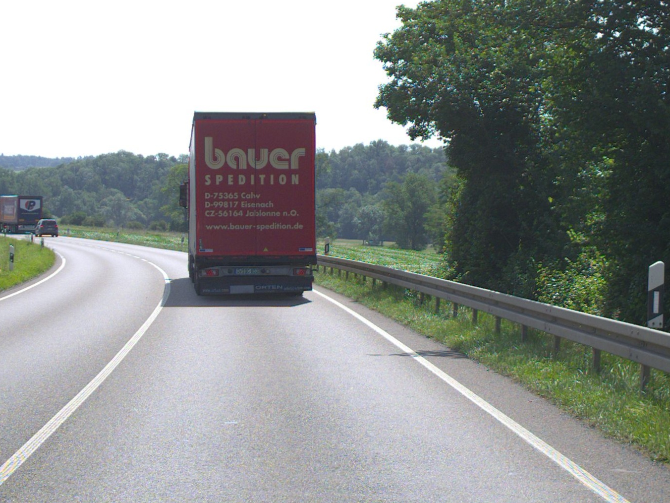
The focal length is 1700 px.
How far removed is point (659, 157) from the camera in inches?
916

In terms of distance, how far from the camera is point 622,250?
2485cm

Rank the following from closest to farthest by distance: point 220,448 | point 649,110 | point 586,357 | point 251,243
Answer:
point 220,448 → point 586,357 → point 649,110 → point 251,243

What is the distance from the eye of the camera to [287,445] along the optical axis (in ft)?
39.3

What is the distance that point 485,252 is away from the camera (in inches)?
1482

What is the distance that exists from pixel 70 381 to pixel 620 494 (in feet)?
26.8

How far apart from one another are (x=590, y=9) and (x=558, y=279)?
8351 millimetres

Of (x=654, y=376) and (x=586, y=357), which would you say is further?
(x=586, y=357)

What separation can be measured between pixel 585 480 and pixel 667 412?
2.72m

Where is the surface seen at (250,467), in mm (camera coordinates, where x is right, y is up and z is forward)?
(-542, -1374, 10856)

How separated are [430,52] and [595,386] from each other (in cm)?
2153

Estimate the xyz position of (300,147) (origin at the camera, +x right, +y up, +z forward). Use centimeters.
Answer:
(-71, 211, 3470)

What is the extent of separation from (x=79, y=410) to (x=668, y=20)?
46.2ft

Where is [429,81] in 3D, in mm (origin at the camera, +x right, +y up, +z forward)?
(2185, 3888, 39253)

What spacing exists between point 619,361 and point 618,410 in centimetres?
265

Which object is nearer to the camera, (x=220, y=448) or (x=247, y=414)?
(x=220, y=448)

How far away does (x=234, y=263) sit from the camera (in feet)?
116

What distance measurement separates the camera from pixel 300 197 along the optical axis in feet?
114

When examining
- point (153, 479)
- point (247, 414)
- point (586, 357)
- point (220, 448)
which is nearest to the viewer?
point (153, 479)

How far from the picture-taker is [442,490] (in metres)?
10.1

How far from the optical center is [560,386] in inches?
625

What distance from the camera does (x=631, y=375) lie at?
1558 cm
